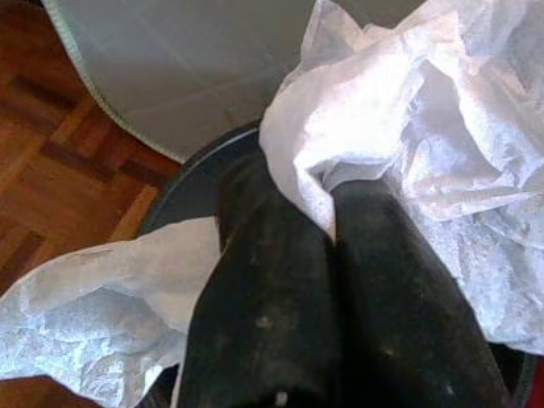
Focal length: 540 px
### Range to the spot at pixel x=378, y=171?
81 mm.

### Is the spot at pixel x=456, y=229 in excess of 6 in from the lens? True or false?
False.

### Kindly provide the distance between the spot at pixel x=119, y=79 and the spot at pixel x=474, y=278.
580 mm.

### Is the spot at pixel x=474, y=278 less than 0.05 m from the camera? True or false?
False.

